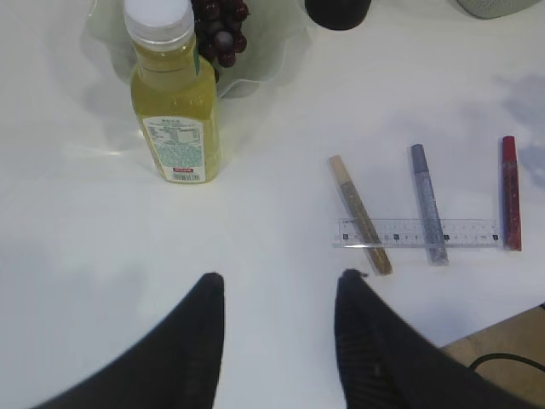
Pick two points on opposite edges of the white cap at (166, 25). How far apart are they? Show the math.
True size ≈ 3.8 cm
Edge pixels: (126, 25), (193, 25)
Size in the image = 193 - 126 = 67 px
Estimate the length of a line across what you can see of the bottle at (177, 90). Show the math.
True size ≈ 5.9 cm
Edge pixels: (131, 94), (214, 87)
Size in the image = √((214 - 131)² + (94 - 87)²) = 83 px
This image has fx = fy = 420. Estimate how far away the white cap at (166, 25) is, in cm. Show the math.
Distance from the camera = focal length × true size / size in the image = 420 × 3.8 / 67 = 23.8 cm
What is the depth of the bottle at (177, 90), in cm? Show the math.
Distance from the camera = focal length × true size / size in the image = 420 × 5.9 / 83 = 29.9 cm
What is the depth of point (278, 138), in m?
0.450
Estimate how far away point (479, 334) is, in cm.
39.3
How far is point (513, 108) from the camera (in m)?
0.492
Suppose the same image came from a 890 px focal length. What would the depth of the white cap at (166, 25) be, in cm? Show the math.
Distance from the camera = focal length × true size / size in the image = 890 × 3.8 / 67 = 50.5 cm
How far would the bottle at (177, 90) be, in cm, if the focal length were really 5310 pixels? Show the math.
Distance from the camera = focal length × true size / size in the image = 5310 × 5.9 / 83 = 377.5 cm
